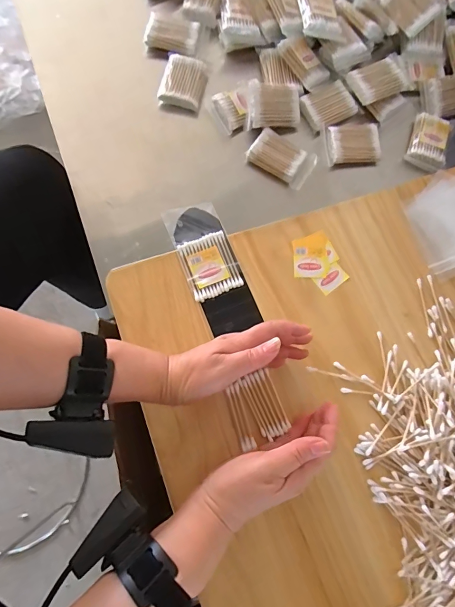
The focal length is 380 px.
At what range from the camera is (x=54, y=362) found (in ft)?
0.981

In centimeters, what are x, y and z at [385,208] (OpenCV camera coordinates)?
(20.3, -12.2, 48.5)

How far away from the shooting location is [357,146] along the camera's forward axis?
1.797 ft

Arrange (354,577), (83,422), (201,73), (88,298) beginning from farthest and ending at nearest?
(88,298)
(201,73)
(354,577)
(83,422)

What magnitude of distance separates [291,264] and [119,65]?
0.472m

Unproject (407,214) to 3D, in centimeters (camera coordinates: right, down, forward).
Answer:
(23.1, -11.4, 48.4)

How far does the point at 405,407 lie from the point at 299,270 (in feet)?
0.646

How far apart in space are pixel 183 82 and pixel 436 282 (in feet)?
1.479

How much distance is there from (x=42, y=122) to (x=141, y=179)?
72.4 centimetres

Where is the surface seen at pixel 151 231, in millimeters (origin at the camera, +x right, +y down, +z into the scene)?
(-104, -99, 513)

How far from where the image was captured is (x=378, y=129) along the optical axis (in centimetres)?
56.7

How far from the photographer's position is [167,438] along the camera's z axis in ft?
1.325

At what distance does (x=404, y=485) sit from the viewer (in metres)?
0.406

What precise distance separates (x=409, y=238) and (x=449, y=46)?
1.147ft

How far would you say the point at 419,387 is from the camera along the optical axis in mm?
427

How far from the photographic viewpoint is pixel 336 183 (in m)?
0.564

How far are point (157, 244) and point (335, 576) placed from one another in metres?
0.436

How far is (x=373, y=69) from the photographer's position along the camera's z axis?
1.844 ft

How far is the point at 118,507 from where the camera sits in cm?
33.0

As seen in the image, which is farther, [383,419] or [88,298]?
[88,298]

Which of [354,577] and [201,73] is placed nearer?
[354,577]

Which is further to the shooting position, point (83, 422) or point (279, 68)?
point (279, 68)

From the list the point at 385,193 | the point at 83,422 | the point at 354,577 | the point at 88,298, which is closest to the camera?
the point at 83,422
